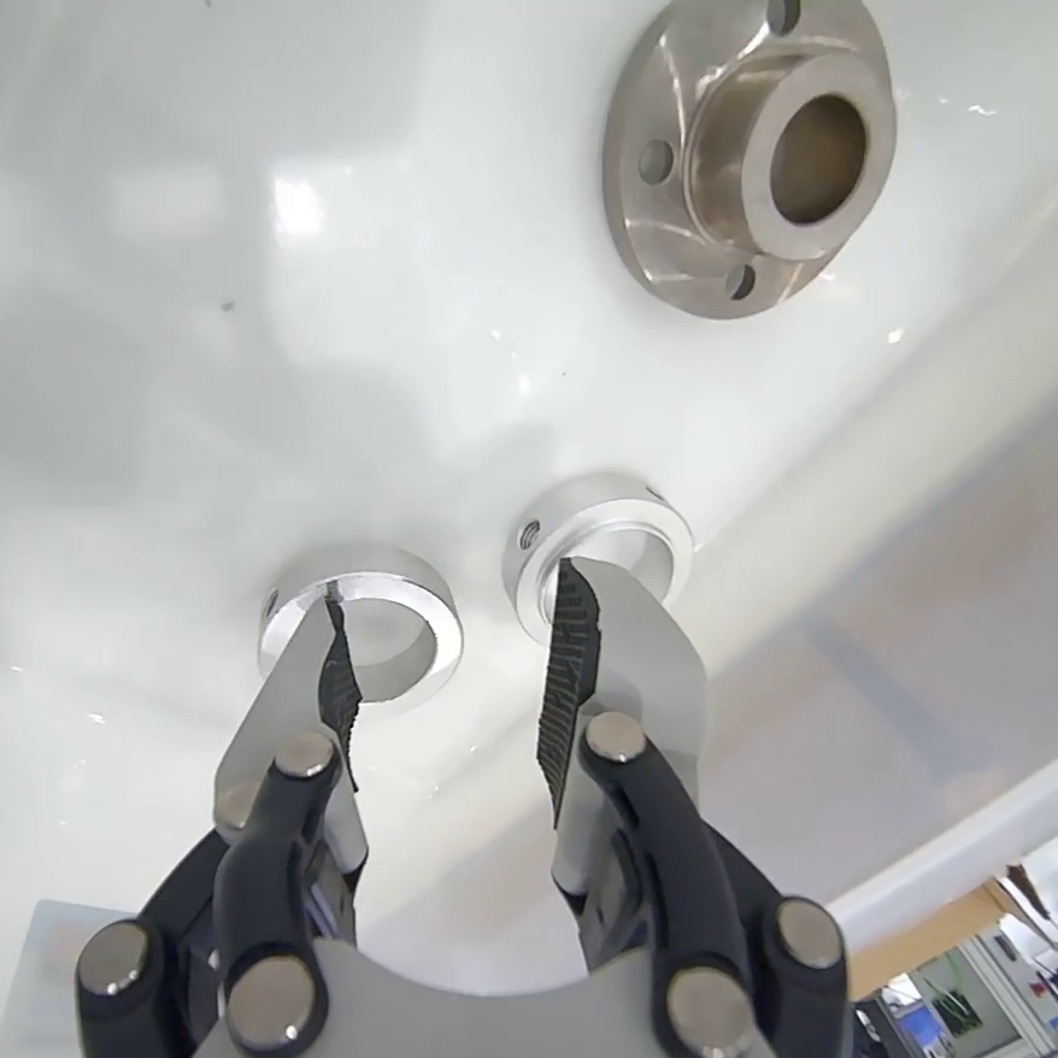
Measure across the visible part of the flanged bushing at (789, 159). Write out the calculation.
Physical size: about 4.7 cm
Edge pixels: (601, 159), (893, 159)
Size in pixels = 893 - 601 = 292 px
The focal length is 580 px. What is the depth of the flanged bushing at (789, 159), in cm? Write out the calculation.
Distance = focal length * physical size / size in pixels = 580 * 4.7 / 292 = 9.3 cm
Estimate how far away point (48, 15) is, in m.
0.070
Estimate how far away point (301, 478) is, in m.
0.123
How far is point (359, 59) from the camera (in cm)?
8.2
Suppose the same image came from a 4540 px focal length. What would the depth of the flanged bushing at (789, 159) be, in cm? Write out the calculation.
Distance = focal length * physical size / size in pixels = 4540 * 4.7 / 292 = 73.1 cm
